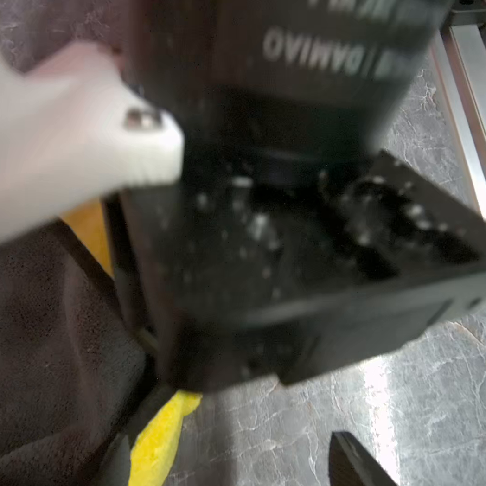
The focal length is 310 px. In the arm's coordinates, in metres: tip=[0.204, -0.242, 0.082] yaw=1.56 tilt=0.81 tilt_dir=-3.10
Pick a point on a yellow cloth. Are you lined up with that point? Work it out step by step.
Yellow cloth: at (153, 452)
Where the gripper would land if lowered straight down: (236, 421)
Gap right in the image ≈ -0.031 m
Gap up in the image ≈ -0.006 m
Image right, in the arm's axes = (cos(yaw), sin(yaw)) = (cos(1.56), sin(1.56)) = (0.011, 1.000)
Image up, in the arm's axes = (-sin(yaw), cos(yaw)) = (-1.000, 0.011)
Move = gap right × image right + gap up × image up = -0.031 × (0.011, 1.000) + (-0.006) × (-1.000, 0.011) = (0.006, -0.031) m
Target = tip + move = (0.204, -0.242) + (0.006, -0.031) = (0.210, -0.273) m
Length of the move = √(0.006² + (-0.031)²) = 0.032 m
Lined up (within 0.02 m)? 0.032 ≥ 0.02, so no
